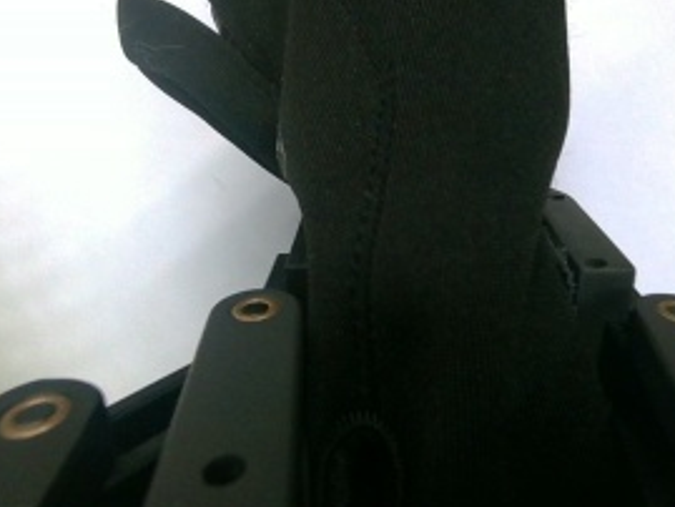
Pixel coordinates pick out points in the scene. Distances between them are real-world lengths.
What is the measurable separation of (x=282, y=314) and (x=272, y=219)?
11.9 cm

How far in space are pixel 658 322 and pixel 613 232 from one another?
117 millimetres

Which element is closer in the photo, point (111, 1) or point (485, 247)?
point (485, 247)

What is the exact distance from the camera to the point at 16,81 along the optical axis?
22.7 cm

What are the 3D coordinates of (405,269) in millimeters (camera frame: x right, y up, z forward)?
(9, -2, 73)

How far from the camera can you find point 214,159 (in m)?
0.205

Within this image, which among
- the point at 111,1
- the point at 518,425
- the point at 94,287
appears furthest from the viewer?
the point at 111,1

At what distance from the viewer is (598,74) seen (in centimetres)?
19.5

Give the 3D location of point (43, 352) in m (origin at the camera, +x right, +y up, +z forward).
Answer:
(-0.094, -0.032, 0.188)

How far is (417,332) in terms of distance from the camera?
0.072 metres

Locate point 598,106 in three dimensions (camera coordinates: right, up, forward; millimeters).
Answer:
(97, 55, 191)

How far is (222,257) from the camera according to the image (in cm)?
19.1

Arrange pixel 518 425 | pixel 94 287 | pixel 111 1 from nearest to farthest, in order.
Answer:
pixel 518 425 → pixel 94 287 → pixel 111 1

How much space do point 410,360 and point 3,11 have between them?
0.252 meters

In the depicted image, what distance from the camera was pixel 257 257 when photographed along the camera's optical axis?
190 mm

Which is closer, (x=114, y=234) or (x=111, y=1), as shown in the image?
(x=114, y=234)

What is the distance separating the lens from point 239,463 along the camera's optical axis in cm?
5.5

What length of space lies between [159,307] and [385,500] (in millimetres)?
135

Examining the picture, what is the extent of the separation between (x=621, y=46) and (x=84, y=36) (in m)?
0.215

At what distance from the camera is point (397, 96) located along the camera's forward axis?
0.073m

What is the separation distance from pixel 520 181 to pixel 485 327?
0.021 meters

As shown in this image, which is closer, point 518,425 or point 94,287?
point 518,425

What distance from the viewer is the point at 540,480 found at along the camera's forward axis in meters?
0.069
